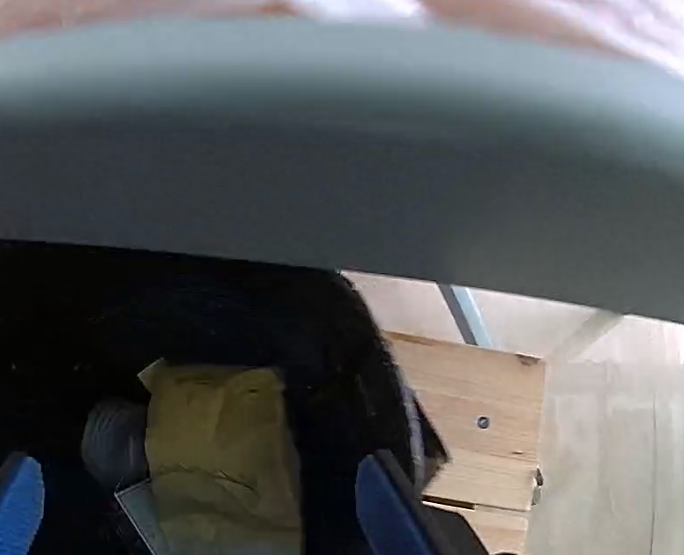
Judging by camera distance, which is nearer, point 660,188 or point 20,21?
point 660,188

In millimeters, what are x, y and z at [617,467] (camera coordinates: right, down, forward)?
(503, 306, 826)

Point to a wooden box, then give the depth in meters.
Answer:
[477, 432], 0.399 meters

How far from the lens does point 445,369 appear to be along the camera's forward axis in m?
0.421

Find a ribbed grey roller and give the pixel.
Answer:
(109, 432)

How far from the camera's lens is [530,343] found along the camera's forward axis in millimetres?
910

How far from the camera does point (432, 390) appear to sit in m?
0.413

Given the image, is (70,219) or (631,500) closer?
(70,219)

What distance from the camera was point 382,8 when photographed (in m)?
0.078

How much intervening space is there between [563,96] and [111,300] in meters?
0.246

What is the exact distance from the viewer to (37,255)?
216mm

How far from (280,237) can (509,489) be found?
37.7cm

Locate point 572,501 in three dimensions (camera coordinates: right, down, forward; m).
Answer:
(0.407, 0.352, 0.799)

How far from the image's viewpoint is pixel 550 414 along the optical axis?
86.0cm

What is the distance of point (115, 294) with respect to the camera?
0.816 feet

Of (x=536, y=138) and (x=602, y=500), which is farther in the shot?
(x=602, y=500)

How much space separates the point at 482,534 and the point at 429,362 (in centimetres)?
14.0

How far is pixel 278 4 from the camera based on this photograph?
0.080 m

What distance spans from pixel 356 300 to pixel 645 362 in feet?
3.068

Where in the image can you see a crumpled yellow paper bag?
(219,477)
